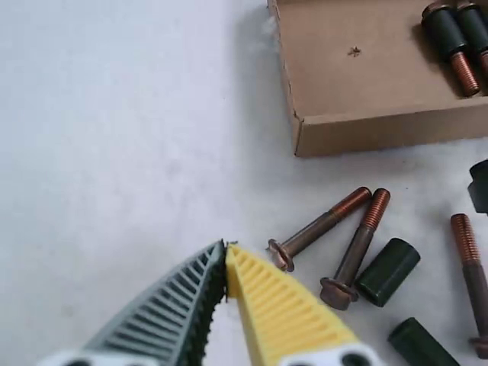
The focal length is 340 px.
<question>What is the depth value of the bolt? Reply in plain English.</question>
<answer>7.9 inches from the camera.</answer>
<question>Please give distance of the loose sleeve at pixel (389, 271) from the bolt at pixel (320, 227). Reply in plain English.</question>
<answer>Best guess: 1.7 inches.</answer>
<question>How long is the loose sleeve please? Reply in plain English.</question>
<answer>1.5 inches.</answer>
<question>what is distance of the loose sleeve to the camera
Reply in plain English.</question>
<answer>Roughly 7.1 inches.</answer>
